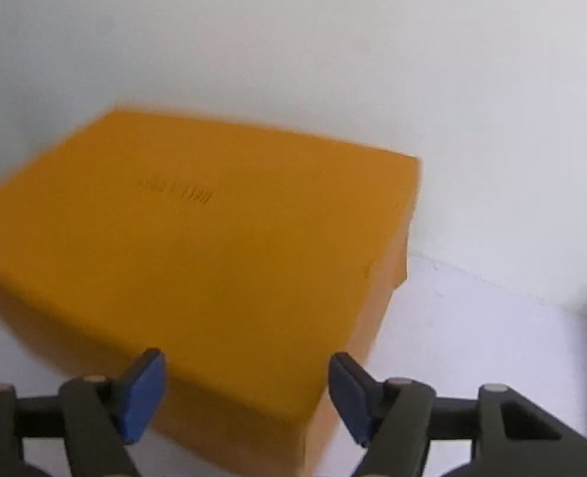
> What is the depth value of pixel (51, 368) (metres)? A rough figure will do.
0.29 m
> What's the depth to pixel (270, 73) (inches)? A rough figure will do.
13 in
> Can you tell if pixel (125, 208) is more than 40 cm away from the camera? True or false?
False
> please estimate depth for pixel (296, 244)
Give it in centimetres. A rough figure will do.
20 cm
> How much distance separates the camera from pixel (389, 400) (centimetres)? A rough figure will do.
9 cm
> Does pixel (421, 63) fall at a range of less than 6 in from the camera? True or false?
False
